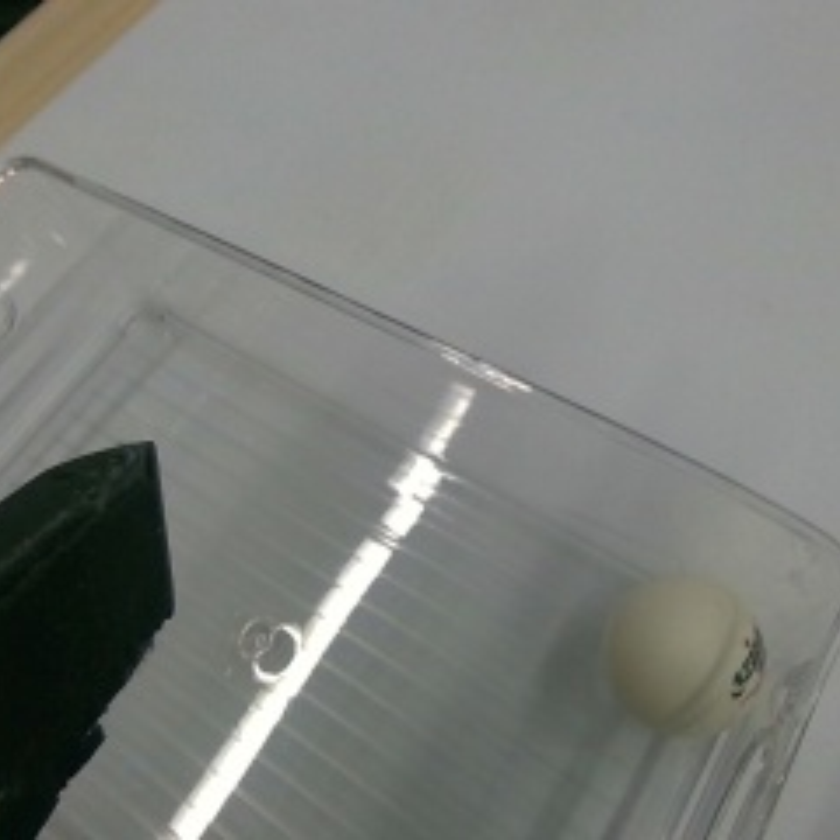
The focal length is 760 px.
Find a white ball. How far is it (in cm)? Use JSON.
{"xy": [687, 649], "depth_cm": 17.9}
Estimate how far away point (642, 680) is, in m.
0.183
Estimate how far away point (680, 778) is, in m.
0.207
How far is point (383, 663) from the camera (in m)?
0.229
